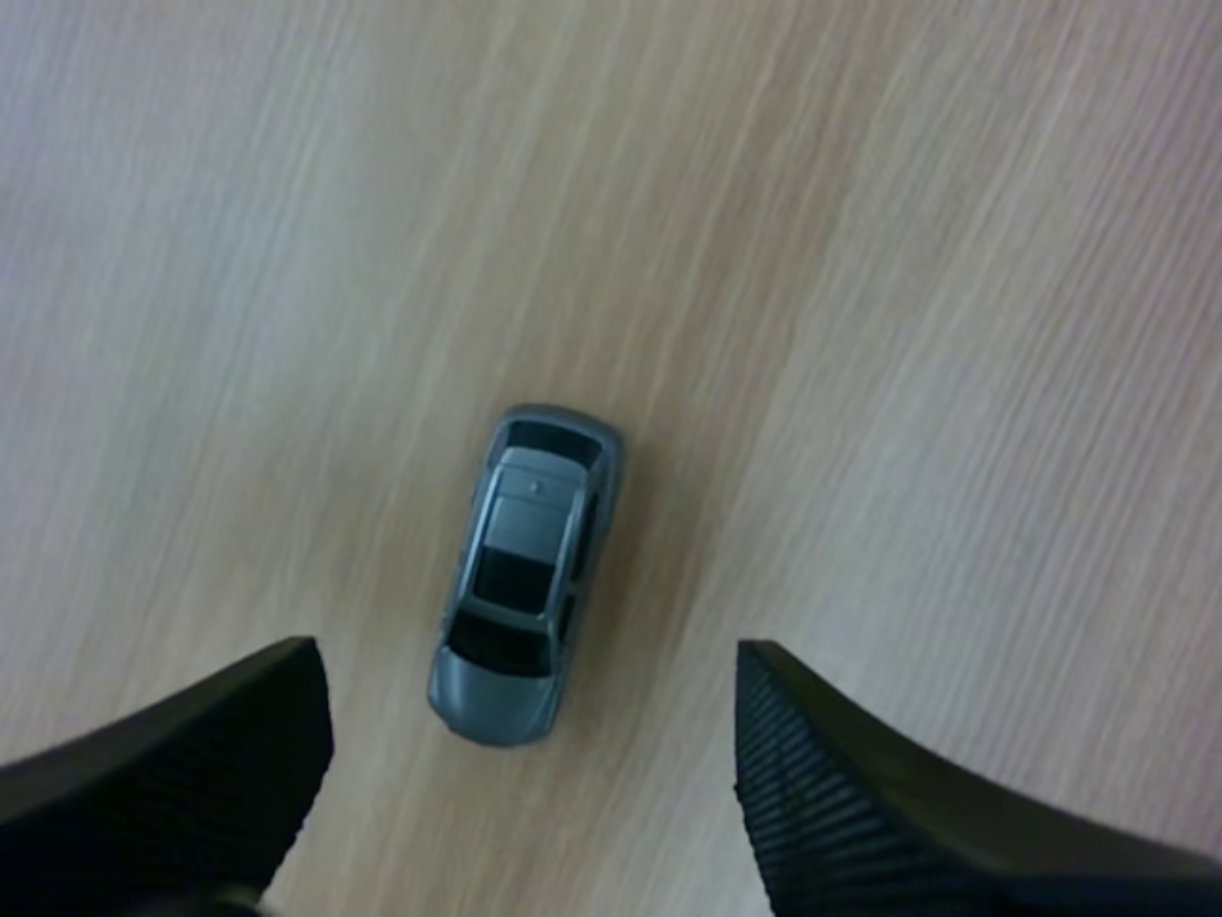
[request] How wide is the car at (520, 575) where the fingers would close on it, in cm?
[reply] 2.6 centimetres
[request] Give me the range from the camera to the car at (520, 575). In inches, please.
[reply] 5.4 inches
